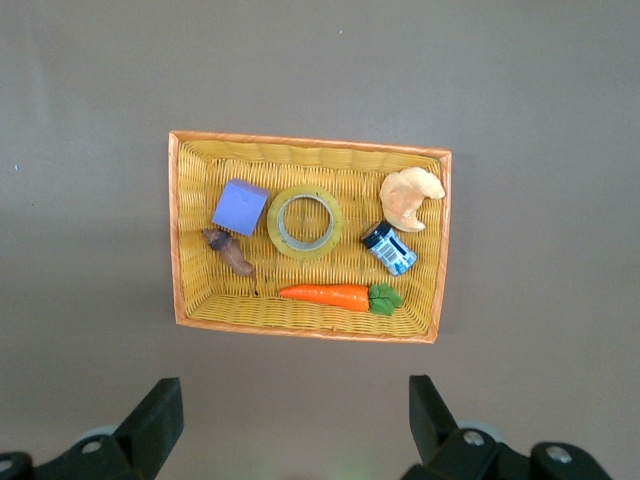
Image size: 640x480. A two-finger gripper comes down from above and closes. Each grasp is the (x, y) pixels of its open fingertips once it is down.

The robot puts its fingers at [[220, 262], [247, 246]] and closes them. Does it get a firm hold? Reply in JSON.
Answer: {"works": true}

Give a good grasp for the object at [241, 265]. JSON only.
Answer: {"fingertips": [[216, 260], [245, 243]]}

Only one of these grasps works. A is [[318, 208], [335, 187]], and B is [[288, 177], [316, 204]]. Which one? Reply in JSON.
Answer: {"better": "A", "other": "slips"}

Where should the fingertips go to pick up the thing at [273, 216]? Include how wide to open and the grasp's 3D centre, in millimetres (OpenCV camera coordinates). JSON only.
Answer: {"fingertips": [[321, 227], [345, 237]], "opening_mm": 41, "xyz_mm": [17, -14, 595]}

